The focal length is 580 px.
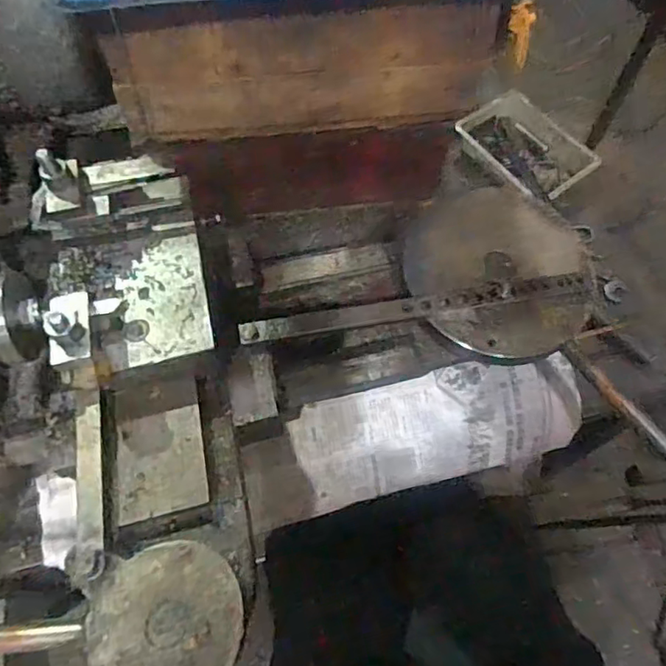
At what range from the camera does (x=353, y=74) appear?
0.549m

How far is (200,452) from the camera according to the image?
0.484m

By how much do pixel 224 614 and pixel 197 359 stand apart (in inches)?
7.56

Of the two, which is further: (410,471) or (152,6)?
(410,471)

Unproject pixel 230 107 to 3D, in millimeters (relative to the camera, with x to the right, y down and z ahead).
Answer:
(-100, -224, 571)

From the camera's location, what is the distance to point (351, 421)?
624 millimetres

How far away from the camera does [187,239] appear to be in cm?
52.0

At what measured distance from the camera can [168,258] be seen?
51.0 cm

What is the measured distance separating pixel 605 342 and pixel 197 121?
0.544 metres

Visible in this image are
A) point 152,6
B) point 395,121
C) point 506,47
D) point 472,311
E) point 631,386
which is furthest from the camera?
point 506,47

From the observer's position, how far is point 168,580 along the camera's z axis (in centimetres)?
43.6

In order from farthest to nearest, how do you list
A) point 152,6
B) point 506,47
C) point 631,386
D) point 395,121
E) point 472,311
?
point 506,47, point 631,386, point 395,121, point 472,311, point 152,6

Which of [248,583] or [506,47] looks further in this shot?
[506,47]

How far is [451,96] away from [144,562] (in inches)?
19.70

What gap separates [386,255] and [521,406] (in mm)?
224

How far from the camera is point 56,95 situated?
24.92 inches

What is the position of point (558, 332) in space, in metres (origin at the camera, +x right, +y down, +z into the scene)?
(0.218, 0.000, 0.546)

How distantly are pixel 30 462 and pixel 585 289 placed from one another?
0.524 metres

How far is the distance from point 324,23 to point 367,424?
396mm

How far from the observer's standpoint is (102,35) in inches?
19.31

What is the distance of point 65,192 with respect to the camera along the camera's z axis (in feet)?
1.562

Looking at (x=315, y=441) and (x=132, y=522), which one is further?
(x=315, y=441)

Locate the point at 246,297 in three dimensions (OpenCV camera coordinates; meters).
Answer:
(-0.082, -0.036, 0.576)
